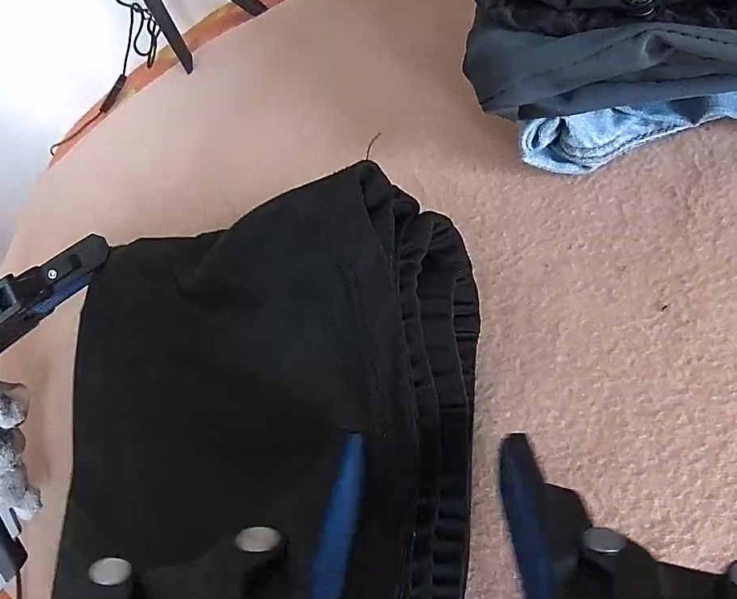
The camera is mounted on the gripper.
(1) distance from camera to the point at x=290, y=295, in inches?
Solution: Around 6.2 in.
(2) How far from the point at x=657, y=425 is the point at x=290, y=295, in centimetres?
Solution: Around 11.8 cm.
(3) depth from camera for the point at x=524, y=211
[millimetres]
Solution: Around 169 mm.
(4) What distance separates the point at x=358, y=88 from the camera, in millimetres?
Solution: Around 252 mm.
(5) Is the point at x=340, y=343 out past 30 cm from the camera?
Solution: No.
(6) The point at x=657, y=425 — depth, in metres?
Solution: Around 0.118 m.
